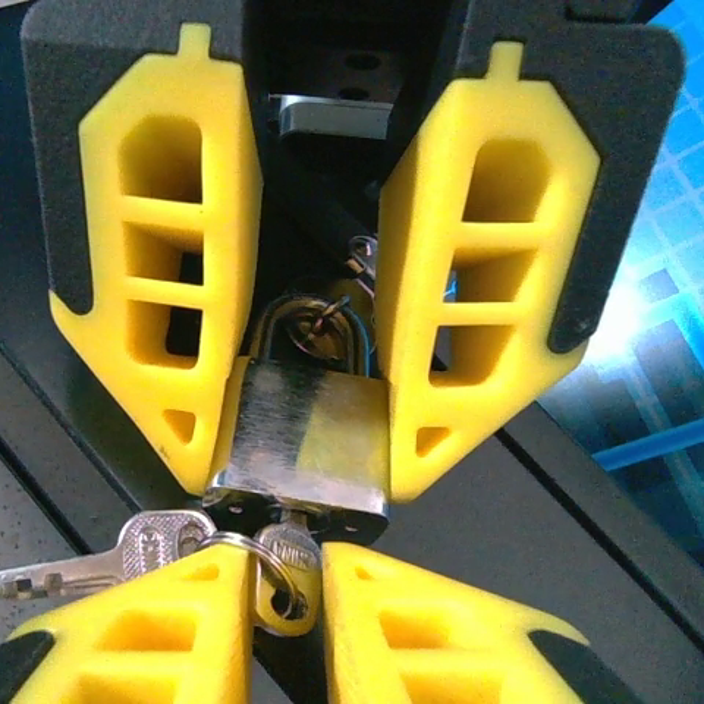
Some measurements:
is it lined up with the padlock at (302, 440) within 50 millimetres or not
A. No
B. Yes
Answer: B
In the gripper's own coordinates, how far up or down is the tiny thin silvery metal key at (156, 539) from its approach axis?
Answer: 6 millimetres up.
